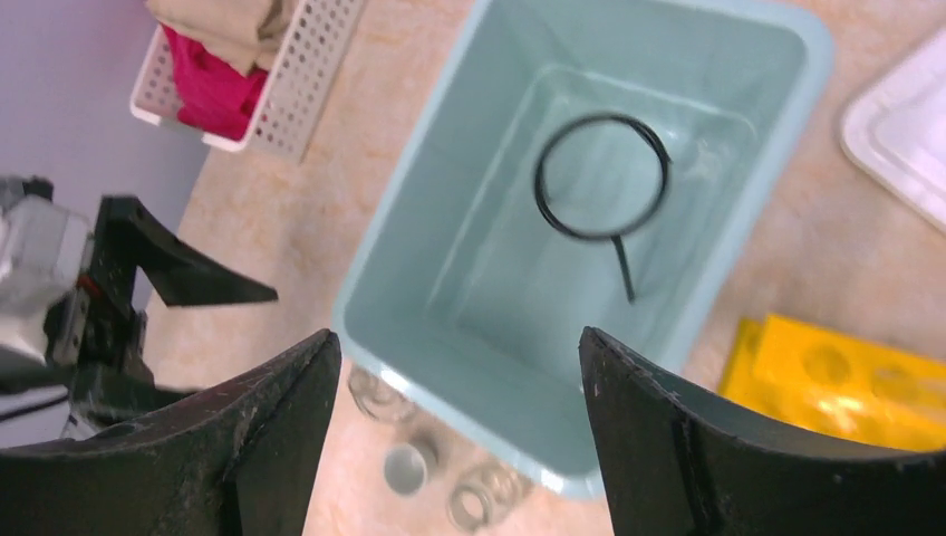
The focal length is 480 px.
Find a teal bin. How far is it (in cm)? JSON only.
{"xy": [392, 336], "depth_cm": 36.7}
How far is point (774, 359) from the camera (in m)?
0.28
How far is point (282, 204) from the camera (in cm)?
55.5
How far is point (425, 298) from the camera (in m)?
0.42
